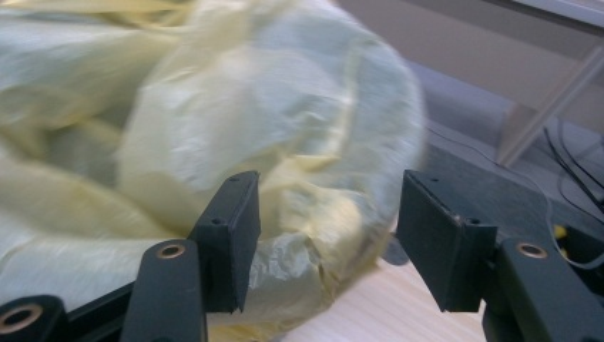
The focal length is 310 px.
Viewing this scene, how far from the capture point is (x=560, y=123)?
71.88 inches

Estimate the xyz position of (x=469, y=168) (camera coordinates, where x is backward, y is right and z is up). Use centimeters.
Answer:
(-149.8, 81.5, 1.1)

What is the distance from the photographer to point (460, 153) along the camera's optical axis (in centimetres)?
156.8

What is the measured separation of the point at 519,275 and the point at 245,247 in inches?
2.41

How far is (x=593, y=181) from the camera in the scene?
1.53 meters

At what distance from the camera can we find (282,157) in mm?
169

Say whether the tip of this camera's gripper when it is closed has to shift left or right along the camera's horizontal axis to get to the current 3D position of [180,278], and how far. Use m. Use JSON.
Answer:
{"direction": "left", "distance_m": 0.031}

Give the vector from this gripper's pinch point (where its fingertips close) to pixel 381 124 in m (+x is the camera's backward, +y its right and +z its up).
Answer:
(-0.056, 0.034, 0.032)

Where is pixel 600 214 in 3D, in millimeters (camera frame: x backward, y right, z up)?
(-1394, 1353, -196)

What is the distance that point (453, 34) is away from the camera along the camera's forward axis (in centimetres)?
132.0

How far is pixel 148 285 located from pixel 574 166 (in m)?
2.12

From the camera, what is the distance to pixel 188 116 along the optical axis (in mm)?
175

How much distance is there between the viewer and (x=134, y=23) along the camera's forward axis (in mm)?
208

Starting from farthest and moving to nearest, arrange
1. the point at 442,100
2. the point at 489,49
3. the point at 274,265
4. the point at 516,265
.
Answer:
the point at 442,100, the point at 489,49, the point at 274,265, the point at 516,265

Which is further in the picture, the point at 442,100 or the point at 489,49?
the point at 442,100

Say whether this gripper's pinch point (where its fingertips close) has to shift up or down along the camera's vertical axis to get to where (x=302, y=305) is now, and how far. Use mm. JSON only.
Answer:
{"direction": "down", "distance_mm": 39}

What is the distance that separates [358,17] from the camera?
1.47 m

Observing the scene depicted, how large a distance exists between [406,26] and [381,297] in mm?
1354

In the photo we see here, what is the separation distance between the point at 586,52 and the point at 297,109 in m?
1.49

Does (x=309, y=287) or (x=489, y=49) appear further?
(x=489, y=49)

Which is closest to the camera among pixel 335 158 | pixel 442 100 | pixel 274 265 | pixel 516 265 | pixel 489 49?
pixel 516 265

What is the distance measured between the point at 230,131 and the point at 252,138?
0.046ft

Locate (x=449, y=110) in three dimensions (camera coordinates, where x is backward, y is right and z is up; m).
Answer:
(-1.826, 0.874, 0.360)

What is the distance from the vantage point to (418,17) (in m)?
1.34

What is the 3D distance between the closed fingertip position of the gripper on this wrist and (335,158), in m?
0.05

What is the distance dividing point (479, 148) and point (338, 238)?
1.77 meters
